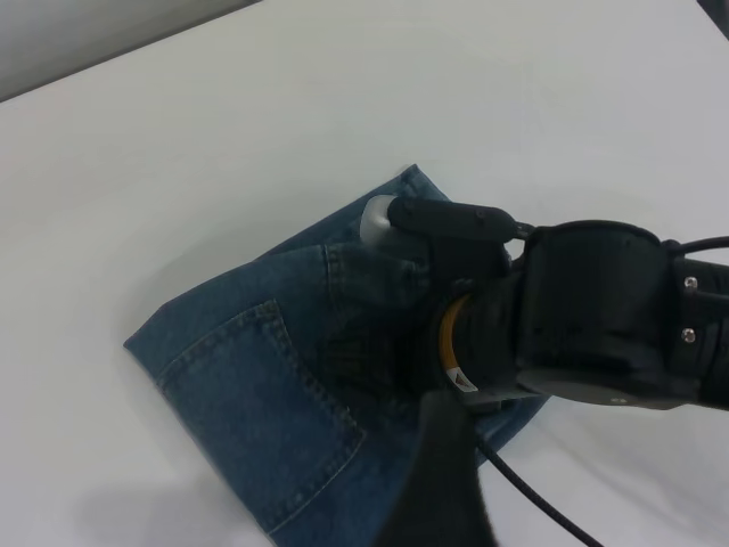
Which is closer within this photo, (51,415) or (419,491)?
(419,491)

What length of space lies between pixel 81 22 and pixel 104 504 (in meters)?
0.31

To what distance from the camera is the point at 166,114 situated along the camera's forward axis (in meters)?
0.48

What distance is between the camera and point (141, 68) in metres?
0.49

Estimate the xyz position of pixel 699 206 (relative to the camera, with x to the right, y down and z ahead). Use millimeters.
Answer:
(244, -55, 526)

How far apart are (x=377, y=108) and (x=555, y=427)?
0.836 ft

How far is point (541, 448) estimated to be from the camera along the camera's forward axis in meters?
0.45

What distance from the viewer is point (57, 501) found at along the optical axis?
15.79 inches

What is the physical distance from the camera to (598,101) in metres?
0.55

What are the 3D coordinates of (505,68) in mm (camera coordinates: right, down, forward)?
(102, -164, 541)

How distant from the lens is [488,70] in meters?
0.54

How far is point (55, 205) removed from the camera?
0.44 m

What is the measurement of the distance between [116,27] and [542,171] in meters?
0.32

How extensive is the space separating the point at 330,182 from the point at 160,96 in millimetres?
131

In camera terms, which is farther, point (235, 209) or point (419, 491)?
point (235, 209)

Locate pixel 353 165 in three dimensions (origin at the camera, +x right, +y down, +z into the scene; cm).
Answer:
(-1.3, -8.1, 48.7)

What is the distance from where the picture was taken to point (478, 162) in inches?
19.88

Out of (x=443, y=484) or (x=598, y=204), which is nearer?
(x=443, y=484)

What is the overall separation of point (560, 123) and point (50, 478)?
42.1 cm

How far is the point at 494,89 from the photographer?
1.745 ft

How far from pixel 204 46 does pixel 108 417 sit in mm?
265
